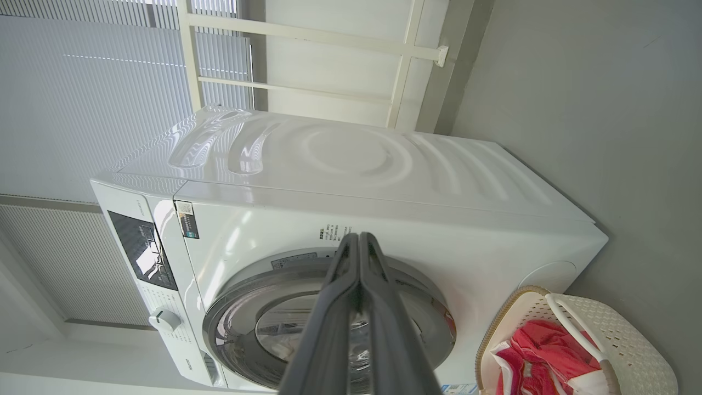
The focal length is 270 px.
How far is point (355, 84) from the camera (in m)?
1.31
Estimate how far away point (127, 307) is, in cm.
231.7
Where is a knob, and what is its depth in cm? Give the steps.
Location: (163, 320)
Edges: (154, 310), (174, 329)
Span in the image = √((174 − 154)² + (329 − 310)²) = 28 px
Actual span ≈ 5.6 cm
Depth = focal length × actual span / span in the image = 270 × 5.6 / 28 = 54.0 cm
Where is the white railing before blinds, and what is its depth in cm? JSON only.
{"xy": [307, 33], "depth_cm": 110.8}
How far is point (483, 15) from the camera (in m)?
0.94
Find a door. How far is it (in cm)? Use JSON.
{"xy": [293, 322], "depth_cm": 54.8}
